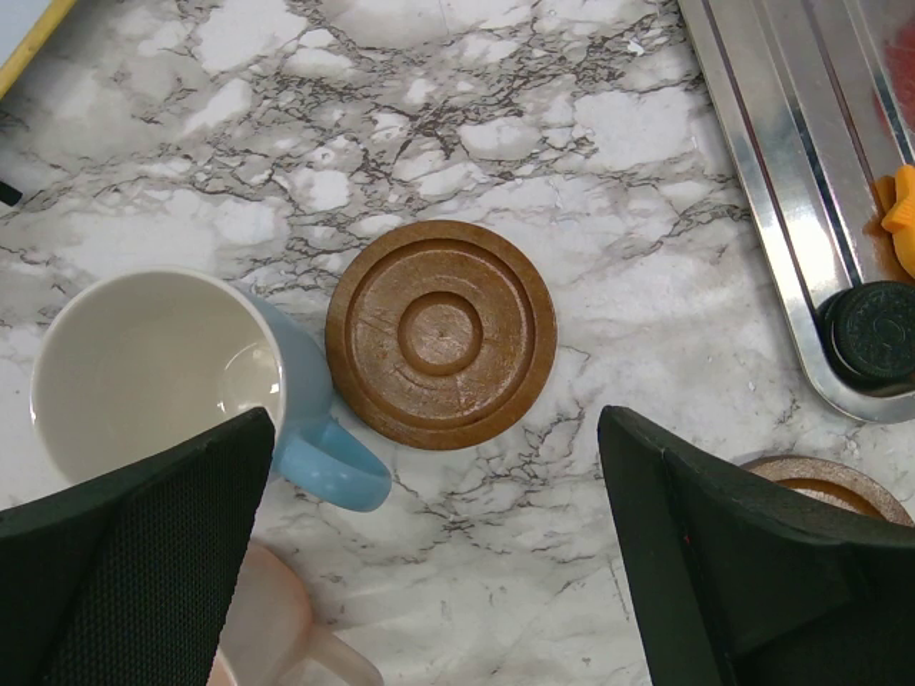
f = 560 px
Should a rope on the blue cup @ (159, 375) be pulled leftwards to centre it in the frame? Format: JSON
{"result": "no"}
Reading the photo row by row from the bottom, which of the pink cup @ (273, 629) or the blue cup @ (159, 375) would you reach first? Format: JSON
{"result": "the pink cup"}
For the pink cup @ (273, 629) to switch to the other side of the gripper, must it move right or left in the camera's view? Format: JSON
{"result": "right"}
Where should a robot be, left or right of the blue cup @ (159, 375), to push it away from the side edge of the picture it's nearest? Format: JSON
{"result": "left"}
